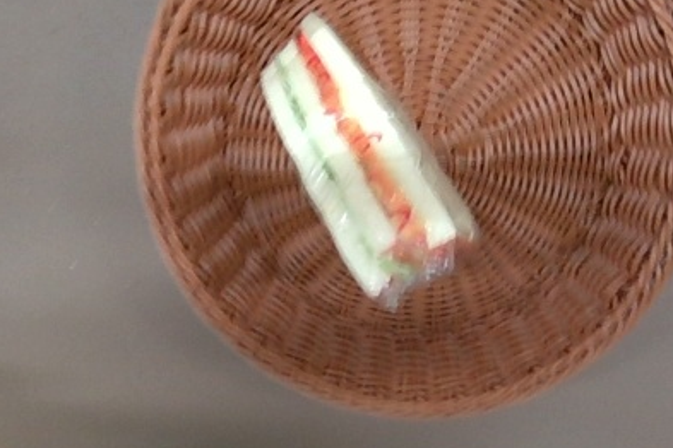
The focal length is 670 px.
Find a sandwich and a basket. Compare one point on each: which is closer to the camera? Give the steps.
Sandwich: pixel (363, 180), depth: about 29.3 cm
Basket: pixel (583, 291), depth: about 38.8 cm
Depths: 29.3 < 38.8
Closer: sandwich
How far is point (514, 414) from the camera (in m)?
0.460
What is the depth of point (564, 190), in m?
0.384
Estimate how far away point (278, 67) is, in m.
0.341
